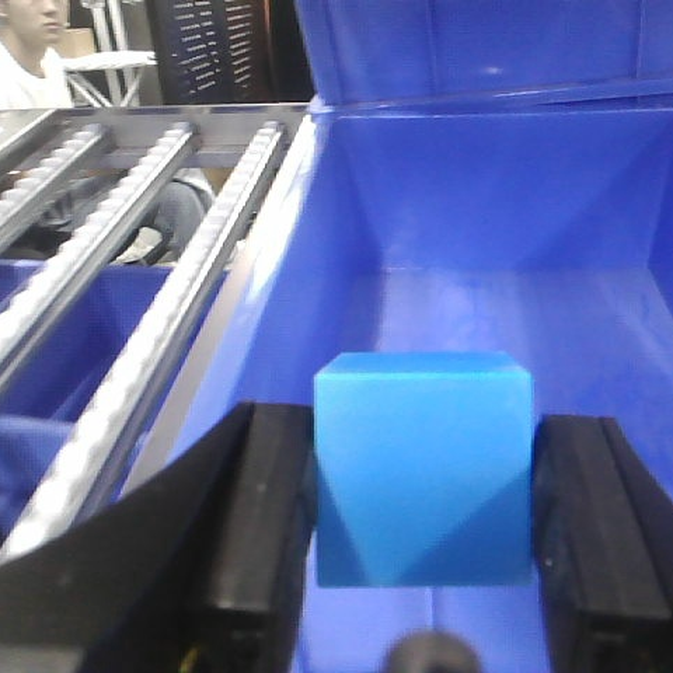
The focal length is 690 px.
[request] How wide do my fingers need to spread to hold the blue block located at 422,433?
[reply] About 3.3 centimeters
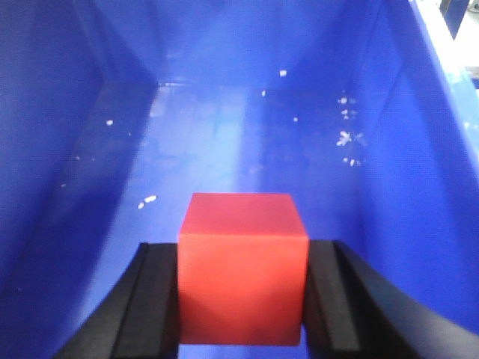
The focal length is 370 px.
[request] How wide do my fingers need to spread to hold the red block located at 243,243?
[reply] About 3.5 centimeters
